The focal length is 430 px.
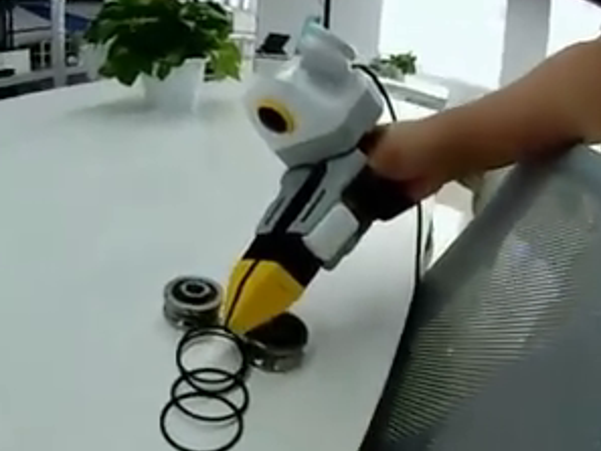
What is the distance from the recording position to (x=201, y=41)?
0.85 m

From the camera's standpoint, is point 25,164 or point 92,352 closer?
point 92,352

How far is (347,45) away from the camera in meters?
0.26

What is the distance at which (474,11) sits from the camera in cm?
473.4

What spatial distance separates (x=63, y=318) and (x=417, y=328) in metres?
0.27

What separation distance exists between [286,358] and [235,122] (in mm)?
696

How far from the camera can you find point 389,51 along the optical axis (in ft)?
17.49

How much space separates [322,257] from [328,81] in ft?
0.35

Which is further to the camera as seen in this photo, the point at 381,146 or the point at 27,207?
the point at 27,207

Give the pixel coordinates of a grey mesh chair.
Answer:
(597, 393)

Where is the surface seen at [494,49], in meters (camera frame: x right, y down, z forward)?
(2.619, -2.250, 4.801)

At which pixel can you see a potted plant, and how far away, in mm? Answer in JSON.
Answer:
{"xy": [162, 35], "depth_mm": 823}

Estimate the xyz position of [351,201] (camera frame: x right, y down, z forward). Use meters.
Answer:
(0.031, -0.015, 0.262)

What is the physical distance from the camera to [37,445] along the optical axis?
0.534 ft

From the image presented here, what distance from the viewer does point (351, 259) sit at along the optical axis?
40.4 centimetres

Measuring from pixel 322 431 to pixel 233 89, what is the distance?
49.19 inches

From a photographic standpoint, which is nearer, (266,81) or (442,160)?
(266,81)

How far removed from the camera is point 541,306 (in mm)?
233

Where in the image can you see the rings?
(207, 393)

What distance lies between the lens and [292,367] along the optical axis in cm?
25.9
